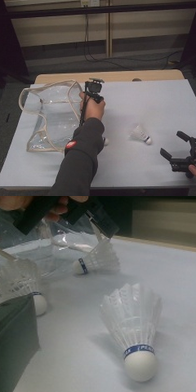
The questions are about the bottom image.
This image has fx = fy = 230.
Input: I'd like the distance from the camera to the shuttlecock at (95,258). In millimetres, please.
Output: Roughly 409 millimetres
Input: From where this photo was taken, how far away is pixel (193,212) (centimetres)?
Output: Roughly 152.6 centimetres
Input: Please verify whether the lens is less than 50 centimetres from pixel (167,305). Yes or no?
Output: Yes
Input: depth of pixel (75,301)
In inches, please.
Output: Roughly 12.7 inches
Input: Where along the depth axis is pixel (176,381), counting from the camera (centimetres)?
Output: Roughly 18.1 centimetres
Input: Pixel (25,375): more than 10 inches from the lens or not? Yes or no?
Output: No
